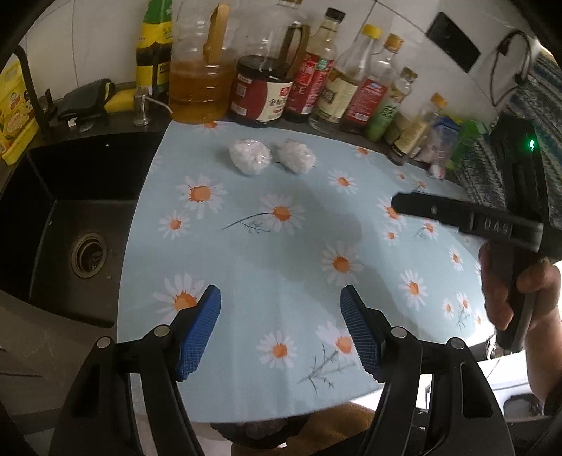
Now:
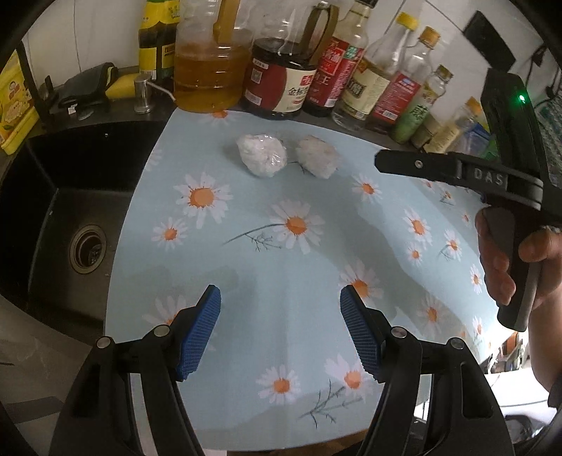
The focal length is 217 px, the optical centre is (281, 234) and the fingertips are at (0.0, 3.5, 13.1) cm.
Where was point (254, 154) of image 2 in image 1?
[243, 155]
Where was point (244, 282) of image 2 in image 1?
[240, 261]
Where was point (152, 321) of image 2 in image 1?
[161, 298]
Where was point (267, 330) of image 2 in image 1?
[263, 301]
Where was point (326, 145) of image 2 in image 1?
[305, 146]
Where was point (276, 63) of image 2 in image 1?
[258, 78]
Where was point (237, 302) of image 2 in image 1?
[235, 278]
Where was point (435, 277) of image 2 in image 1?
[413, 255]
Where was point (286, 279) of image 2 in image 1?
[276, 256]
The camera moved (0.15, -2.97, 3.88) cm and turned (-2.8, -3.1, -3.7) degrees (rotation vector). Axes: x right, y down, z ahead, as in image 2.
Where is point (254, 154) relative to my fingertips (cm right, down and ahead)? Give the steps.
Match in image 1: (243, 155)
Lens distortion: small
Corrected for the turn = (243, 155) rotated by (2.8, 3.1, 3.7) degrees = (260, 141)
Parallax in y = 141 - 154 = -13 px
Pixels from centre = 141 - 234 = -93 px
Depth = (focal length * move down - pixels from centre * move ahead) / parallax = (217 * (-2.97) - (-93) * 3.88) / (-13) = (-644.49 - (-360.84)) / (-13) = -283.65 / (-13) = 21.8 cm
Right of the camera ≈ -2.9 cm
Down from the camera ≈ -8.5 cm
Offset = (right, down, depth) - fingertips = (-2.9, -8.5, 21.8) - (0.0, 3.5, 13.1) = (-2.9, -12.0, 8.7) cm
Would closing now pinch that exact spot? no
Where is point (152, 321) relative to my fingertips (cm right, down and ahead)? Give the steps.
Match in image 1: (161, 298)
Lens distortion: too large to triangulate
Estimated depth ≈ 15.6 cm
Right of the camera ≈ -11.4 cm
Down from the camera ≈ 7.7 cm
Offset = (right, down, depth) - fingertips = (-11.4, 7.7, 15.6) - (0.0, 3.5, 13.1) = (-11.4, 4.2, 2.5) cm
Would closing now pinch that exact spot? no
